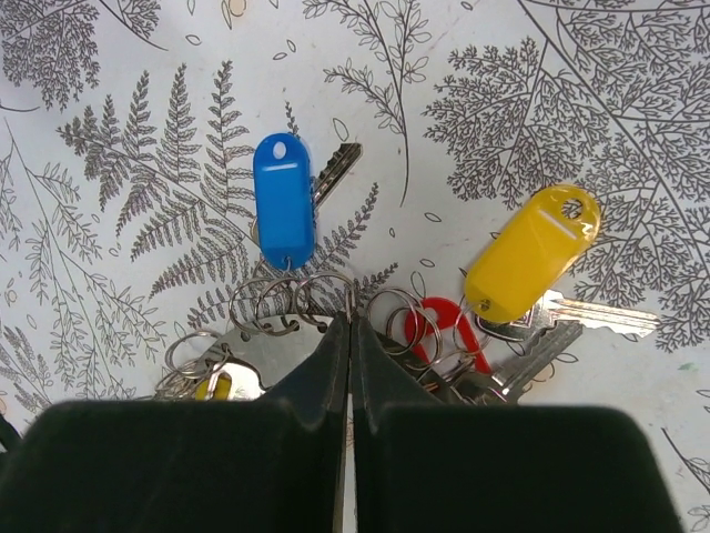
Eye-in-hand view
Let me check the distance from the red key located at (446, 330) to the yellow key located at (533, 253).
=> Approximately 3.8 cm
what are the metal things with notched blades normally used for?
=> Opening locks
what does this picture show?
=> Dark gripper fingers over a bunch of keys with metal rings and blue, yellow and red tags, on a white surface printed with black fern and leaf drawings.
Depth estimate for the blue key located at (283, 200), please.
=> Approximately 15.3 cm
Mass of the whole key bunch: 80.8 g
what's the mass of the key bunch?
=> 80.8 g
I'm checking: the spot at pixel (442, 31) further than 20 cm from the camera?
=> No
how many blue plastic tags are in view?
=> There is one blue tag.
